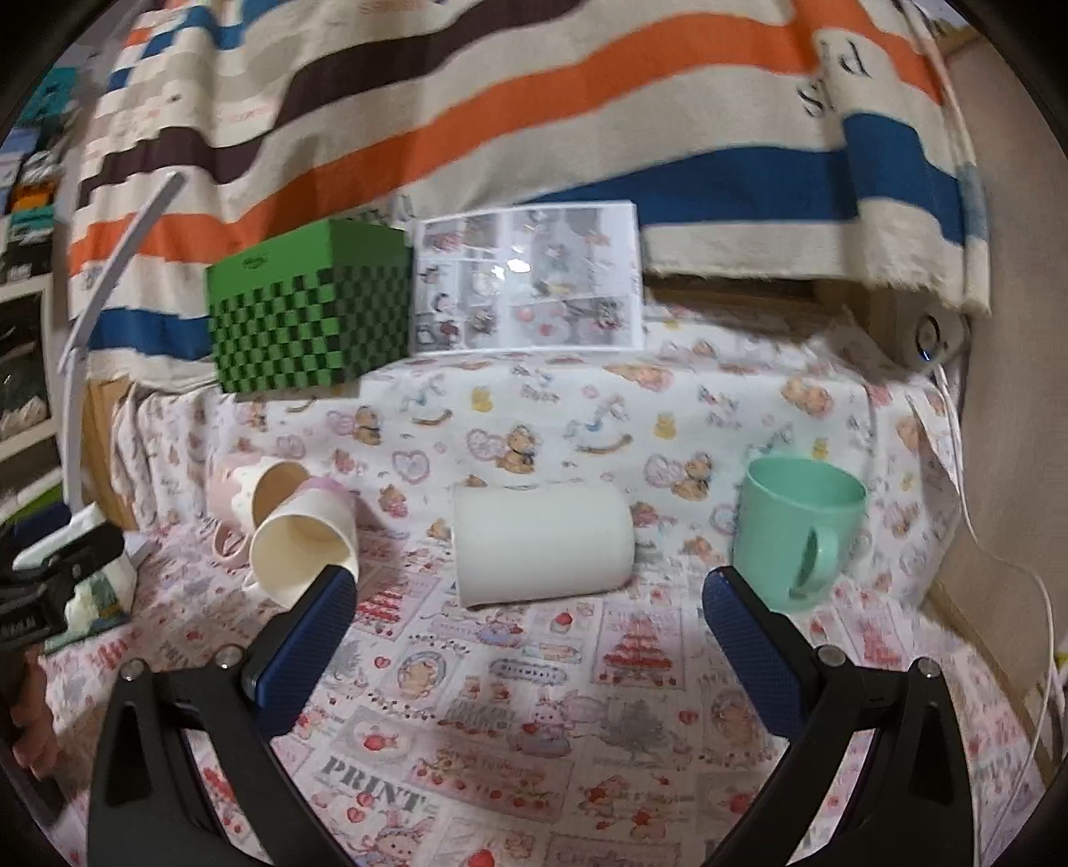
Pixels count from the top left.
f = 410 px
<question>I'm trying to figure out which is smaller in real life, the checkered box @ (291,320) or the white cup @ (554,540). Which is it?</question>
<answer>white cup</answer>
<question>The white cup is fixed in place; which horizontal direction should the green mug be shifted to reach it?</question>
<answer>left</answer>
<question>If the checkered box @ (291,320) marks the destination, how far should the white cup @ (554,540) travel left/right, up/down and forward/back as the camera sees it? (Unit: mm) No need to be exact. Use signs: + is right and up and forward.</question>
<answer>-207, 158, 42</answer>
<question>Assuming the green mug stays put, should the checkered box @ (291,320) be carried down or up in the picture to reach it?</question>
<answer>down</answer>
